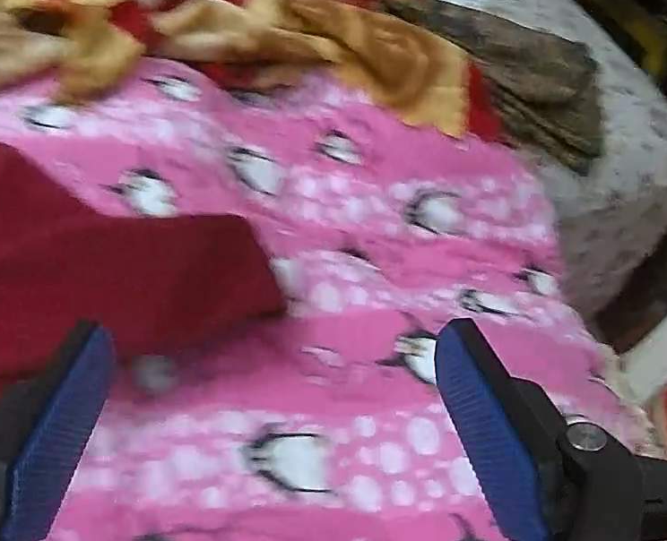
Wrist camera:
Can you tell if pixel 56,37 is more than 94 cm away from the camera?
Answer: no
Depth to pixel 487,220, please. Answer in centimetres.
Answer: 50.0 cm
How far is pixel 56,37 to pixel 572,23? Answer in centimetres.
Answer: 74.0 cm
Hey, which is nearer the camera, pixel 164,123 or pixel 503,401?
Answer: pixel 503,401
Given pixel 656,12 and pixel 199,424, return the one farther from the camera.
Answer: pixel 656,12
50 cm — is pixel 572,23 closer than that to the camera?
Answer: no
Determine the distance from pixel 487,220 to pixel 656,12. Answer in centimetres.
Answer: 65.7 cm
